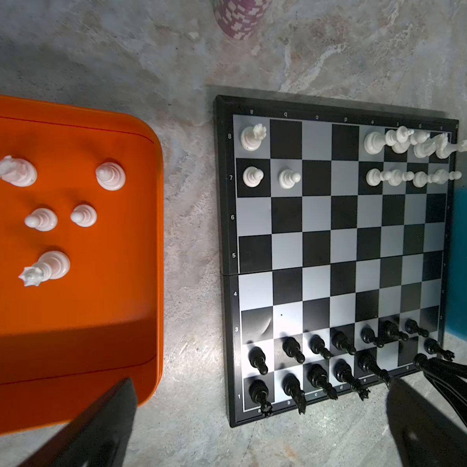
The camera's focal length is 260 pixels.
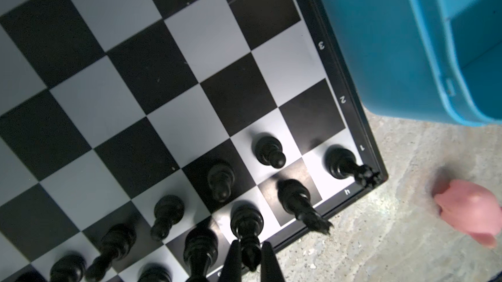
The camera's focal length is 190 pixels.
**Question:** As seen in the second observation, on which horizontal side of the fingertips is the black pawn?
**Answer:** left

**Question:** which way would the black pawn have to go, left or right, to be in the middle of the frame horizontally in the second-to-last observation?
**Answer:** left

